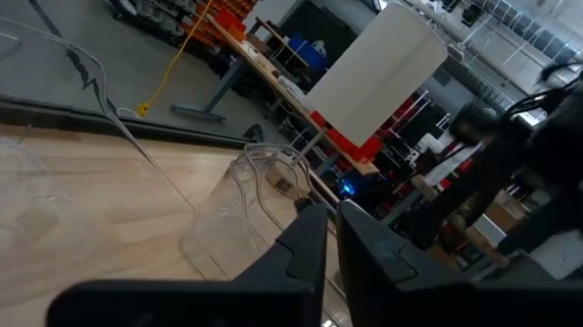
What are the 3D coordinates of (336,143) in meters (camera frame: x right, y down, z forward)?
(0.309, -0.140, 2.256)

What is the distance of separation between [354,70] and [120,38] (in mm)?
3123

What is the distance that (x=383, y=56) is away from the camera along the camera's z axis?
58.5cm

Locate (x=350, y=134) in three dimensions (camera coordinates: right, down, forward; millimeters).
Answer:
(115, -55, 636)

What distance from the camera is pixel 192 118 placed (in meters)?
2.815

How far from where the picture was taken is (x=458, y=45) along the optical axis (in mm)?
3594

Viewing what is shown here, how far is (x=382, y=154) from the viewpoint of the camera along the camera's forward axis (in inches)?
112.54

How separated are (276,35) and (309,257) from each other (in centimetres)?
425.7

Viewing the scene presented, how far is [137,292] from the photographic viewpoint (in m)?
0.034

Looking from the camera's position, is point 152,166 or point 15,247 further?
point 152,166

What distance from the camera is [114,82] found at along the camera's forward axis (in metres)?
2.382

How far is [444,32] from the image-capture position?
11.975ft

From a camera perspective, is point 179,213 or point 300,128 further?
point 300,128

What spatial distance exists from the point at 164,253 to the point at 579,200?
1.230 feet

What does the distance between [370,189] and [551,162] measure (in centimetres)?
277.2

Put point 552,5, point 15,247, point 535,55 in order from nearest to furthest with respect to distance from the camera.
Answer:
point 15,247
point 552,5
point 535,55

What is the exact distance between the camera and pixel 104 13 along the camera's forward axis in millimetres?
3241

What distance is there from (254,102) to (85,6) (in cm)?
187.0

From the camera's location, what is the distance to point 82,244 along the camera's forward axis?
270 mm

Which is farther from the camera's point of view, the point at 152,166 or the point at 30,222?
the point at 152,166

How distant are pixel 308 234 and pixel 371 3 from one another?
470.8 centimetres

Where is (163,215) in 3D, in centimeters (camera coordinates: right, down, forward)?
(-13.9, 5.7, 36.5)

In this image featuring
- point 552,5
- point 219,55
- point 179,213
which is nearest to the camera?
point 179,213
